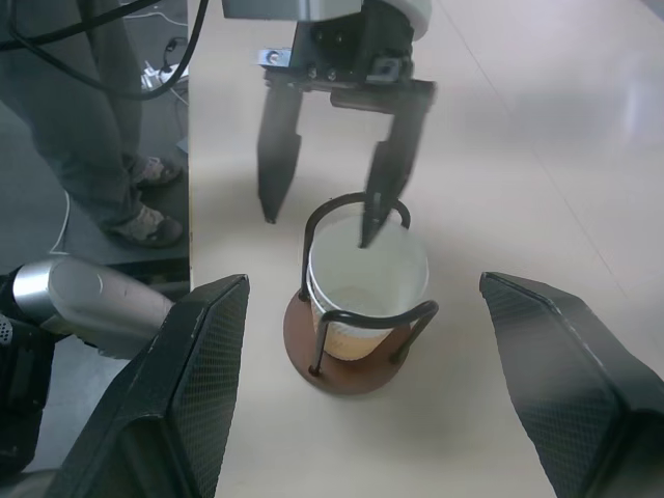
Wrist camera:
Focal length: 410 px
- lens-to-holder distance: 0.253 m
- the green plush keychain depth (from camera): No green plush keychain in this image
